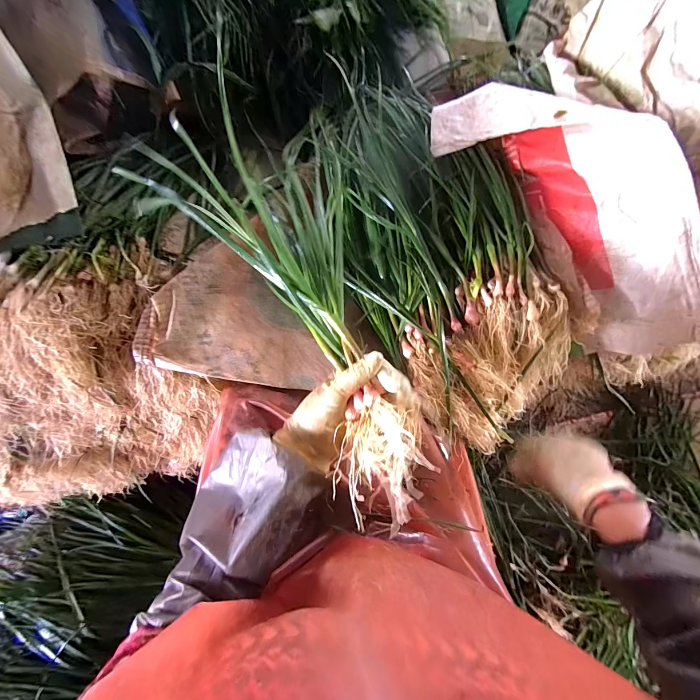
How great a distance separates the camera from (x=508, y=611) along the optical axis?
9.92 inches

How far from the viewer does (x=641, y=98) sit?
471mm

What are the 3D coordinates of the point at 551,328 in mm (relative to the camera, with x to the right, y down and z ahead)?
(300, -32, 485)

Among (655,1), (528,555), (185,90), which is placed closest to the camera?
(655,1)

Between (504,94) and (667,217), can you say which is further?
(504,94)

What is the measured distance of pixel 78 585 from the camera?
59.4 cm

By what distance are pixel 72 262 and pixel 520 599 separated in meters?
0.997

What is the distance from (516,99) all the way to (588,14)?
0.231 metres

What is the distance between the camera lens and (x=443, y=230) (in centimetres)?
52.1

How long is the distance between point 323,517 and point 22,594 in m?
0.627

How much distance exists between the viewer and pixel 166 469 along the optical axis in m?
0.675

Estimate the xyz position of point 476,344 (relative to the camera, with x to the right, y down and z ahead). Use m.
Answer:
(0.190, -0.008, 0.490)

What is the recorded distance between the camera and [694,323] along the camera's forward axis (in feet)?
1.485

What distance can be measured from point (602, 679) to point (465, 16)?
1071 mm

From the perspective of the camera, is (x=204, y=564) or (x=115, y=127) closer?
(x=204, y=564)

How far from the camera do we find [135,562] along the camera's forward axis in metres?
0.638

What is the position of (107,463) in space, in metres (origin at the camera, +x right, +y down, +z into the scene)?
(-0.417, 0.195, 0.559)

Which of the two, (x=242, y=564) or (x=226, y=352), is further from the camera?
(x=226, y=352)

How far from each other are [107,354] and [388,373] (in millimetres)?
406

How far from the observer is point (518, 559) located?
68.6 centimetres

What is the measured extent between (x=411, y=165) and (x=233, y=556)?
0.593 m

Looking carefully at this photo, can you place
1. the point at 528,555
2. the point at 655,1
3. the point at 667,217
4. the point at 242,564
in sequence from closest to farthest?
the point at 242,564
the point at 667,217
the point at 655,1
the point at 528,555

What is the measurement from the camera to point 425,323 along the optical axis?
0.490 m
